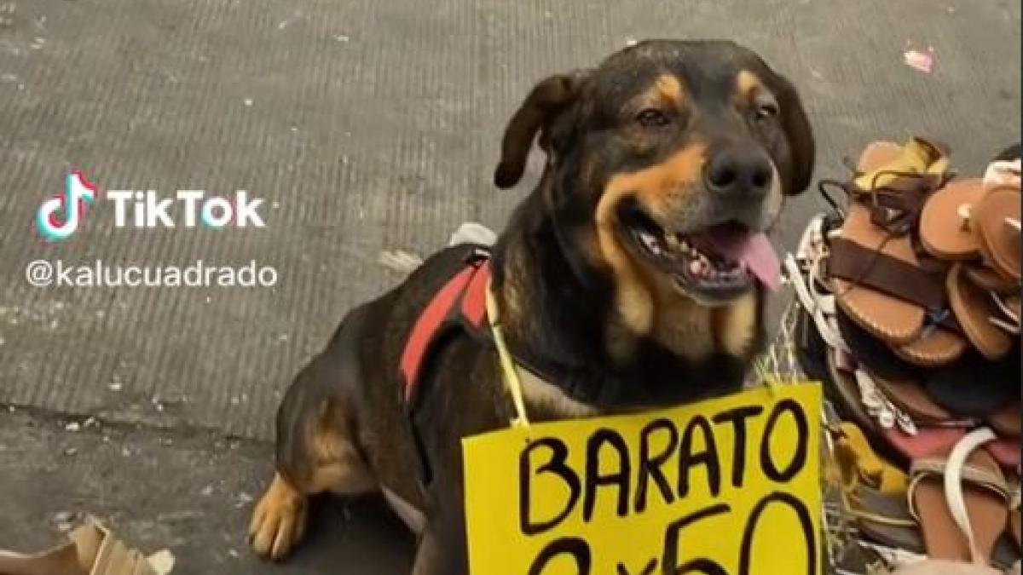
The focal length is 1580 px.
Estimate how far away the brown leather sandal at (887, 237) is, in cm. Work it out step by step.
Opposite edges: (915, 137), (925, 365)
Physical size ≈ 34.2 cm
Size in the image = sqrt((925 - 915)^2 + (365 - 137)^2) = 228 px
Depth = focal length * physical size / size in the image = 1580 * 34.2 / 228 = 237.0 cm
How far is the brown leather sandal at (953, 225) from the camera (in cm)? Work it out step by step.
Opposite edges: (957, 178), (957, 259)
Physical size ≈ 11.7 cm
Size in the image = 259 - 178 = 81 px
Depth = focal length * physical size / size in the image = 1580 * 11.7 / 81 = 228.2 cm
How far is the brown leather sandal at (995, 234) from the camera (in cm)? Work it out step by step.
Opposite edges: (1004, 184), (1004, 280)
Physical size ≈ 13.2 cm
Size in the image = 280 - 184 = 96 px
Depth = focal length * physical size / size in the image = 1580 * 13.2 / 96 = 217.2 cm
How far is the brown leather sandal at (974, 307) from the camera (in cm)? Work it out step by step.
Opposite edges: (947, 272), (1002, 357)
Physical size ≈ 14.4 cm
Size in the image = sqrt((1002 - 947)^2 + (357 - 272)^2) = 101 px
Depth = focal length * physical size / size in the image = 1580 * 14.4 / 101 = 225.3 cm
